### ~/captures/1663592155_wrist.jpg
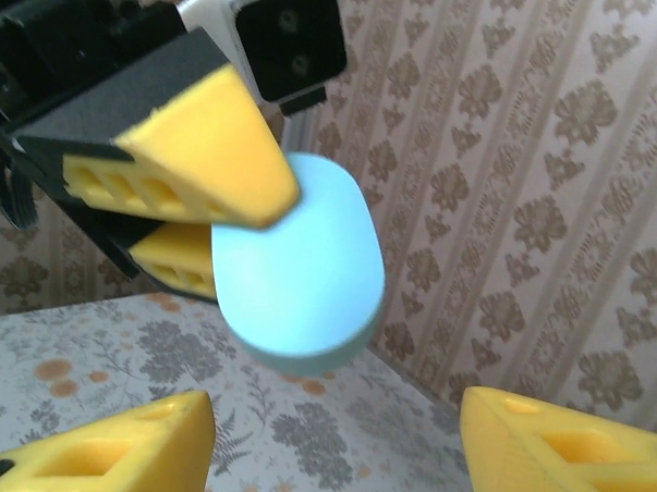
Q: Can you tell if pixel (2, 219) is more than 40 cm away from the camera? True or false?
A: true
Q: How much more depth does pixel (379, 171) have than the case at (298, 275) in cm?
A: about 63.6 cm
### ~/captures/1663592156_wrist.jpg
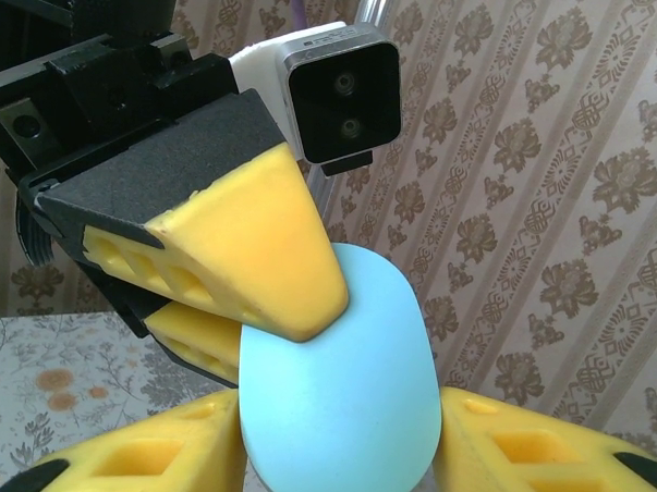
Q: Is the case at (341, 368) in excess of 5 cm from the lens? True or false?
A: true
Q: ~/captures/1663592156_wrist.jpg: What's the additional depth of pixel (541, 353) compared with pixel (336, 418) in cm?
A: about 45.0 cm
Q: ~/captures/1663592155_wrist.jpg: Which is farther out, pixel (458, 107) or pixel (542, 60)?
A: pixel (458, 107)
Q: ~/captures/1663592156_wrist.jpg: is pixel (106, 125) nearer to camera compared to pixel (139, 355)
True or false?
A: true
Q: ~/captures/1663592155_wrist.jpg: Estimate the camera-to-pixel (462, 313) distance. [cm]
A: about 62.5 cm
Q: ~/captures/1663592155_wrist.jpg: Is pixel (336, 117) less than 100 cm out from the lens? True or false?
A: true
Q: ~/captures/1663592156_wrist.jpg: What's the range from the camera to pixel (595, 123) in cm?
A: about 49.2 cm
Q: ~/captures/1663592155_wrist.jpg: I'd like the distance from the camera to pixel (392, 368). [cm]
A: about 68.7 cm
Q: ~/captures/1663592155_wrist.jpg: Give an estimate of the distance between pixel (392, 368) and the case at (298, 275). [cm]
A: about 63.3 cm
